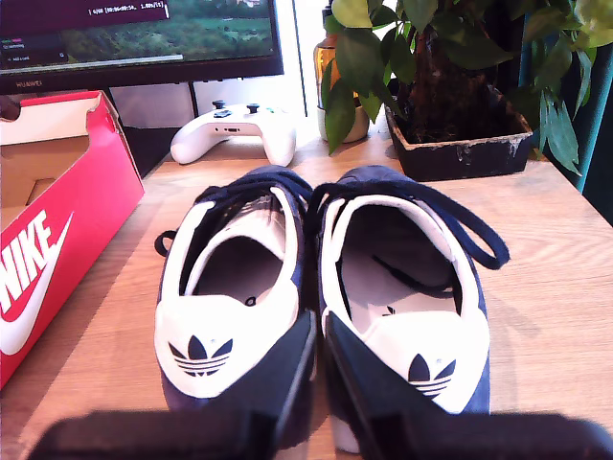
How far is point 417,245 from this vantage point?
0.233 meters

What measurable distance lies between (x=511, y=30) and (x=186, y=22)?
0.327m

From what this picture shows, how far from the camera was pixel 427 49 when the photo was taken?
1.442ft

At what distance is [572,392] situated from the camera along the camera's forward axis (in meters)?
0.239

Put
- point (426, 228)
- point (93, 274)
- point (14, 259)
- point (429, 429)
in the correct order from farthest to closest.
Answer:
point (93, 274), point (14, 259), point (426, 228), point (429, 429)

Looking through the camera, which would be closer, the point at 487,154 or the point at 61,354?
the point at 61,354

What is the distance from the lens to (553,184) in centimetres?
41.3

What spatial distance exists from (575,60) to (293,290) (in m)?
0.339

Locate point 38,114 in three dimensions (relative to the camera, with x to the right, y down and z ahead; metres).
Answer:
(-0.261, -0.110, 0.418)

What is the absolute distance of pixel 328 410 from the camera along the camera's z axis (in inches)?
9.68

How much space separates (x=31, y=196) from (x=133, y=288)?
224 millimetres

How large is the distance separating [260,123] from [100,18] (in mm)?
184

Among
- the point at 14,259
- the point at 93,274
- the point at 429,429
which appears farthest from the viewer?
the point at 93,274

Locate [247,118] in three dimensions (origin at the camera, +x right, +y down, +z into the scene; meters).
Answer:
(-0.076, -0.132, 0.513)

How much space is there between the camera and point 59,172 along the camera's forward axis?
457 millimetres

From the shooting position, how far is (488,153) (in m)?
0.420

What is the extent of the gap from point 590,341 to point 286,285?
0.197m

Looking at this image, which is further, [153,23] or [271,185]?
[153,23]

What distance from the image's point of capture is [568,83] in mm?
419

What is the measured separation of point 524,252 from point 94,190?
355mm

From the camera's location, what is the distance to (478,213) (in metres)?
0.388

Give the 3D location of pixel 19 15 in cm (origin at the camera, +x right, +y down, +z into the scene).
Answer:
(-28.8, -21.2, 42.8)
